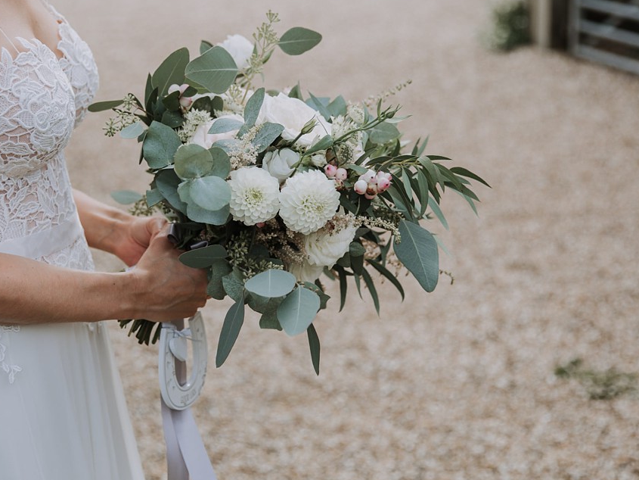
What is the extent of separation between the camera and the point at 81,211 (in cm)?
185

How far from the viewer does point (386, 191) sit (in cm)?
159

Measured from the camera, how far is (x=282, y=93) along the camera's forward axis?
1.68 meters

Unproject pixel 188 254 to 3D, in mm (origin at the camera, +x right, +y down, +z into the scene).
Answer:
(-216, 23, 1446)

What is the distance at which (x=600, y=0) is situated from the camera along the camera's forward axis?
784cm

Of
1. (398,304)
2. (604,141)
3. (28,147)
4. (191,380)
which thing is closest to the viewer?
(28,147)

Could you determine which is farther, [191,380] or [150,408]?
[150,408]

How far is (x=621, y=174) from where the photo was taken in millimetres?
5662

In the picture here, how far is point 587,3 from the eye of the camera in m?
7.86

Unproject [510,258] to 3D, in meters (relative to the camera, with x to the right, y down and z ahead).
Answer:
(1.03, 0.10, 4.81)

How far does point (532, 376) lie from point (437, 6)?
6637 mm

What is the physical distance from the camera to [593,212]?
17.1 ft

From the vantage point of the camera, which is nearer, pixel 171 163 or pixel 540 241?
pixel 171 163

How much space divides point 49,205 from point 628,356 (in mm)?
3005

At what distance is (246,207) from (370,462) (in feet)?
6.83

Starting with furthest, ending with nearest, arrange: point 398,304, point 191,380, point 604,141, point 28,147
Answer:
point 604,141
point 398,304
point 191,380
point 28,147

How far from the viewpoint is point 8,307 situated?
1338 millimetres

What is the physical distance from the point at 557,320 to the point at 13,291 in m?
3.27

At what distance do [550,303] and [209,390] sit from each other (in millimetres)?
1725

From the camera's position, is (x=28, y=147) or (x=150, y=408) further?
(x=150, y=408)

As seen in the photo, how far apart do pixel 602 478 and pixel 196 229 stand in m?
2.17

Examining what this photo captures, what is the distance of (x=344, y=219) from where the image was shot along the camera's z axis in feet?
4.95

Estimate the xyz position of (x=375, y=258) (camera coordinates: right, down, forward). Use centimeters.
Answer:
(11, 4, 177)
